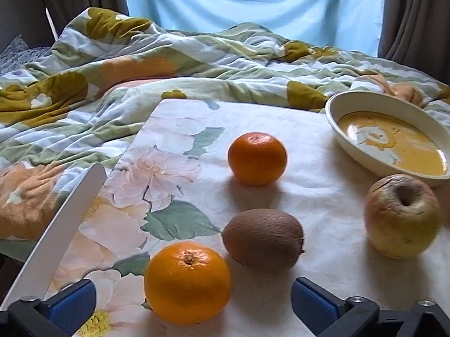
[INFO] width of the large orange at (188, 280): 5 cm
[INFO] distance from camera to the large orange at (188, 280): 18 cm
